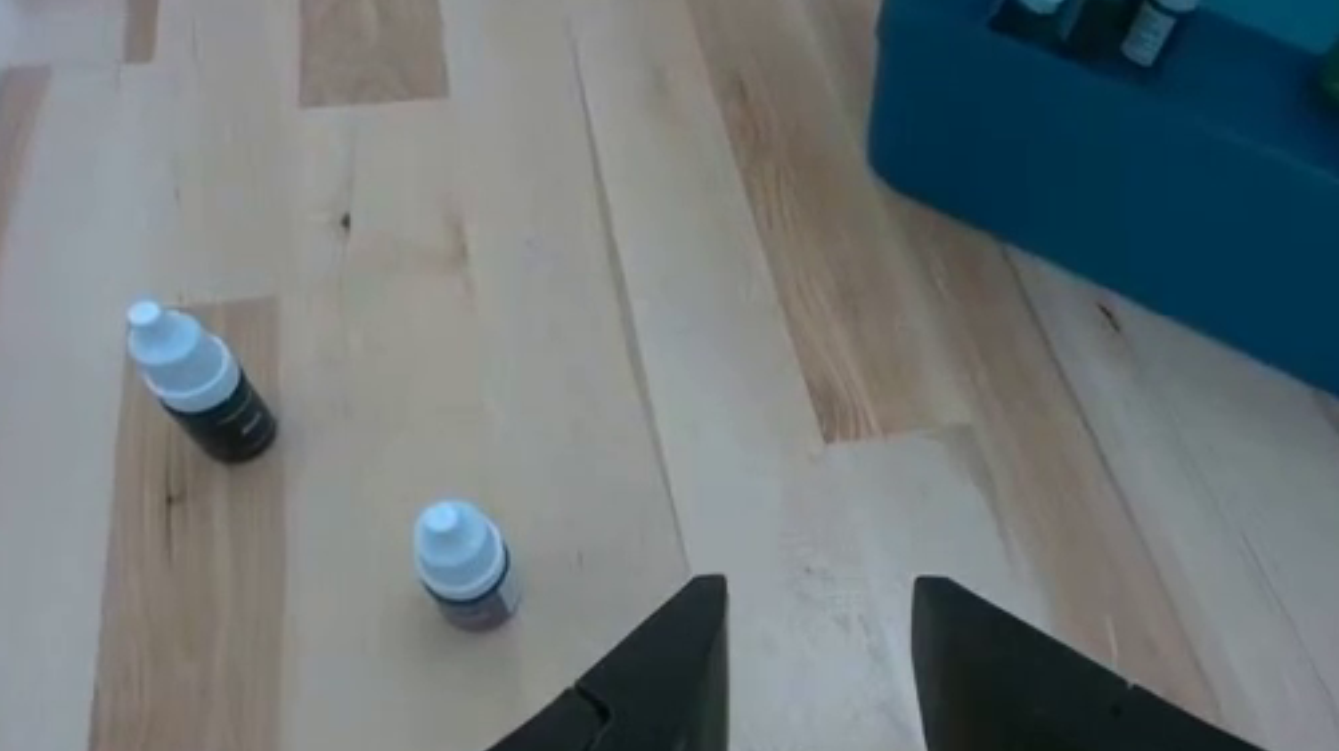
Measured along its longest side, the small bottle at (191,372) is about 4.5 centimeters.
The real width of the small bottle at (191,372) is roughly 1.8 centimeters.
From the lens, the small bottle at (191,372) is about 18.5 centimeters away.
